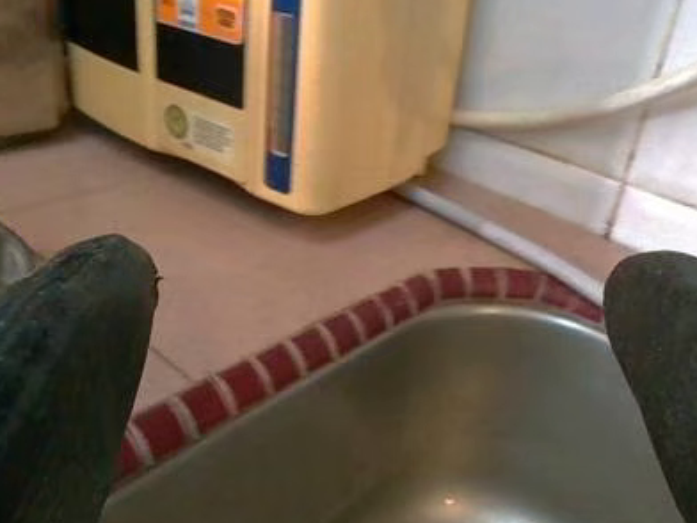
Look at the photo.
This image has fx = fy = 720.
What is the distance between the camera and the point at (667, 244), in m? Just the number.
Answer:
0.407
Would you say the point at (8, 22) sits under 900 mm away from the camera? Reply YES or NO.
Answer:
YES
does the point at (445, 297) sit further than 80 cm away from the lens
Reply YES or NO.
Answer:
NO
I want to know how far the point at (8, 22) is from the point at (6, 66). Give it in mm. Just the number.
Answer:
26
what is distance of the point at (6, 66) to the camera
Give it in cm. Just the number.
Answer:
42.6
